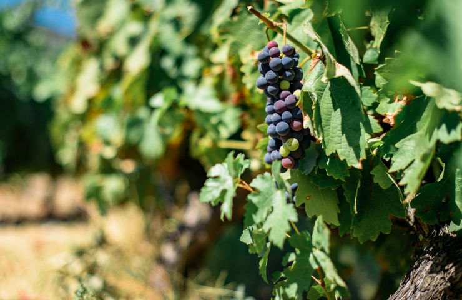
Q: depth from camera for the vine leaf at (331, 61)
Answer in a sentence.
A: The camera is separated from the vine leaf at (331, 61) by 50.6 centimetres.
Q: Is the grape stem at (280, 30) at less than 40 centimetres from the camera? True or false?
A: False
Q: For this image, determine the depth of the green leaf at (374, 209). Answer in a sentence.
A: The green leaf at (374, 209) sits 57.2 centimetres from the camera.
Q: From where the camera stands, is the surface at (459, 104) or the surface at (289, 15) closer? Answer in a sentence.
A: Of the surface at (459, 104) and the surface at (289, 15), the lower depth value goes to the surface at (459, 104).
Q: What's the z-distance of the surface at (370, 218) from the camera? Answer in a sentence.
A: By my estimate, the surface at (370, 218) is 57.2 centimetres from the camera.
